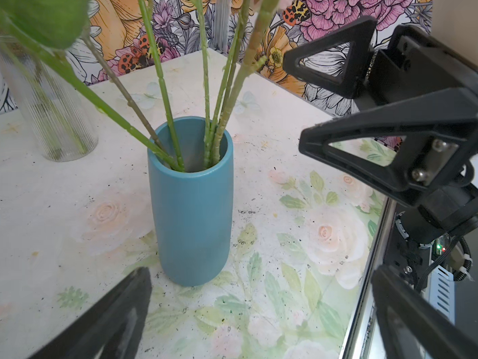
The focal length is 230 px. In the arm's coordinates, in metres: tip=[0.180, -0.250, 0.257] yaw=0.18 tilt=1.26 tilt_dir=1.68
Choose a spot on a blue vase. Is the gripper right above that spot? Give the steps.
Blue vase: at (190, 197)
Going straight down, the gripper lands at: (220, 354)
Gap right in the image ~ -0.048 m
Gap up in the image ~ 0.077 m
Image right, in the arm's axes = (cos(yaw), sin(yaw)) = (cos(0.18), sin(0.18)) = (0.984, 0.179)
Image up, in the arm's axes = (-sin(yaw), cos(yaw)) = (-0.179, 0.984)
Move = gap right * image right + gap up * image up = -0.048 * (0.984, 0.179) + 0.077 * (-0.179, 0.984) = (-0.061, 0.067) m
Target = tip + move = (0.180, -0.250) + (-0.061, 0.067) = (0.119, -0.183) m
Length of the move = sqrt((-0.061)**2 + 0.067**2) = 0.091 m
Lined up (within 0.02 m)? 0.091 >= 0.02, so no
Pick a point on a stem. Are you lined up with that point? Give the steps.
Stem: at (177, 145)
Going straight down, the gripper lands at: (220, 354)
Gap right in the image ~ -0.069 m
Gap up in the image ~ 0.122 m
Image right, in the arm's axes = (cos(yaw), sin(yaw)) = (cos(0.18), sin(0.18)) = (0.984, 0.179)
Image up, in the arm's axes = (-sin(yaw), cos(yaw)) = (-0.179, 0.984)
Move = gap right * image right + gap up * image up = -0.069 * (0.984, 0.179) + 0.122 * (-0.179, 0.984) = (-0.090, 0.108) m
Target = tip + move = (0.180, -0.250) + (-0.090, 0.108) = (0.090, -0.142) m
Length of the move = sqrt((-0.090)**2 + 0.108**2) = 0.141 m
Lined up (within 0.02 m)? 0.141 >= 0.02, so no
